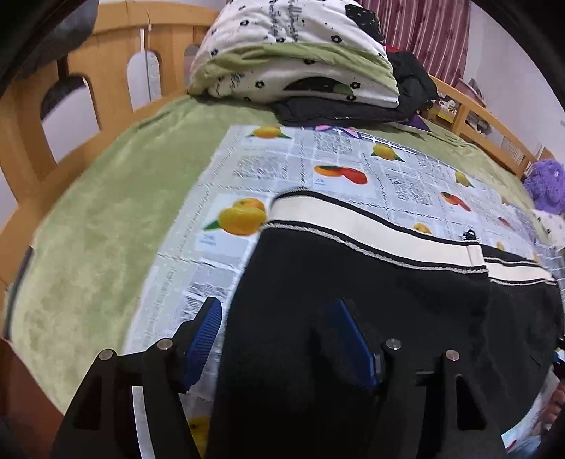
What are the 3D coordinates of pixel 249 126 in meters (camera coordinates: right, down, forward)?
(-0.060, -0.242, 0.398)

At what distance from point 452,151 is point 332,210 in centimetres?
74.7

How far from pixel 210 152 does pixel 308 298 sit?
297mm

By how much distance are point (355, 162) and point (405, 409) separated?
0.371m

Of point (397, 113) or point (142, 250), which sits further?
point (397, 113)

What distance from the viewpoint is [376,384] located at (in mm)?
61

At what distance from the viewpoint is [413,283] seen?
169 millimetres

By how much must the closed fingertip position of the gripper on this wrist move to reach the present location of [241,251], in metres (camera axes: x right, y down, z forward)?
(-0.037, -0.028, 0.079)

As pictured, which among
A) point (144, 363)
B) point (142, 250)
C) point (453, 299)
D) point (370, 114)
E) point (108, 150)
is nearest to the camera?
point (144, 363)

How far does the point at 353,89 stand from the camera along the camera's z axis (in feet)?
1.401

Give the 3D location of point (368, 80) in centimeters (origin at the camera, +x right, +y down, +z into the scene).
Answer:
(22.9, -42.0, 40.4)

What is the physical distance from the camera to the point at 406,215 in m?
0.270

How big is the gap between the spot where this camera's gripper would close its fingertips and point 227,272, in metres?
0.079

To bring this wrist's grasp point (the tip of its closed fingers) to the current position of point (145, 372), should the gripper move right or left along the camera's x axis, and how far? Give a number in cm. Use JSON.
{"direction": "left", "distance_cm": 4.7}

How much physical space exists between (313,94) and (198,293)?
532 millimetres

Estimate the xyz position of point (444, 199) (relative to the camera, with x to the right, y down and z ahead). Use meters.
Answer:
(0.306, -0.084, 0.312)

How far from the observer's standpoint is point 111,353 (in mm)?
61

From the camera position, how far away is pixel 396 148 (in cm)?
41.6

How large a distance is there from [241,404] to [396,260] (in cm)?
17.2

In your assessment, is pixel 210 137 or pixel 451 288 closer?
pixel 451 288

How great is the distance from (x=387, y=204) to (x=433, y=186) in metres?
0.164

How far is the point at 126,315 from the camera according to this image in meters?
0.151

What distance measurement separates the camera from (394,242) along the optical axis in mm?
188

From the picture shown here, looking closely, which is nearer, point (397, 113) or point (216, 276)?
point (216, 276)

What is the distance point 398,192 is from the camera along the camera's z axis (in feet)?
0.987

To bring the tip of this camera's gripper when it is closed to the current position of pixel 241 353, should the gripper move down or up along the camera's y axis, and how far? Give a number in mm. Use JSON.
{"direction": "down", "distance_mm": 38}

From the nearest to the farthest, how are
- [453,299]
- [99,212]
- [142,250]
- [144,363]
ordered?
1. [144,363]
2. [453,299]
3. [142,250]
4. [99,212]
